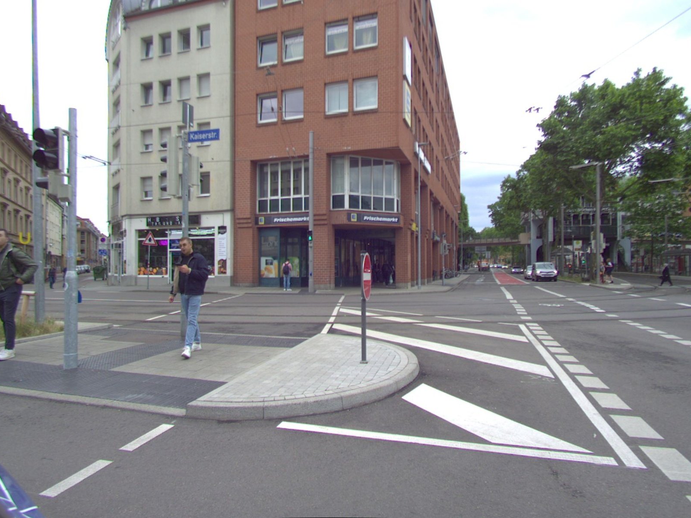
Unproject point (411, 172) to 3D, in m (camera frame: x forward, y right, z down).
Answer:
(25.99, 3.96, -5.07)

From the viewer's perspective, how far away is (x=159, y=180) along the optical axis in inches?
1063

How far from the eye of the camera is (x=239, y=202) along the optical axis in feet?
82.3

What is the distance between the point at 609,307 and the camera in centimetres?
1413

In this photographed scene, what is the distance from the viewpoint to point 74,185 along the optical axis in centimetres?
579

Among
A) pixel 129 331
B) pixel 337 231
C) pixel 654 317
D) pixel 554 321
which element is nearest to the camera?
pixel 129 331

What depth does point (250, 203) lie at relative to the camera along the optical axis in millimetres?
24910

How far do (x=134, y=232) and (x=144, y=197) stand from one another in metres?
2.33

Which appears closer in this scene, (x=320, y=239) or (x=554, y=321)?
(x=554, y=321)

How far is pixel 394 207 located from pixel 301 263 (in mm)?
6518

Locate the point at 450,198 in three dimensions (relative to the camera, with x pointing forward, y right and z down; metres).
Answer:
(55.00, 13.29, -7.44)

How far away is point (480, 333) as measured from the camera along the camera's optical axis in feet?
28.5

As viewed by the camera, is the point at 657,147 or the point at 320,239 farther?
the point at 657,147

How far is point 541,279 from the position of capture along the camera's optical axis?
39.7 m

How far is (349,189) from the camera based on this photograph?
2393cm

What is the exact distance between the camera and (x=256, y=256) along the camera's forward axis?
25235mm

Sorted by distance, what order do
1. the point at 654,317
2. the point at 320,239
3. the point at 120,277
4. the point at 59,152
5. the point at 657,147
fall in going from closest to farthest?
the point at 59,152 < the point at 654,317 < the point at 320,239 < the point at 120,277 < the point at 657,147

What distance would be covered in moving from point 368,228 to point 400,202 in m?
2.53

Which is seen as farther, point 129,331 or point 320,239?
point 320,239

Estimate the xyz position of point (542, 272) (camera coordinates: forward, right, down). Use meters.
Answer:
(40.15, 18.10, 1.23)

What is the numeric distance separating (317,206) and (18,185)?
4590 centimetres

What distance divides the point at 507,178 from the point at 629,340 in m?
57.2

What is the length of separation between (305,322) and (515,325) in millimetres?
4922
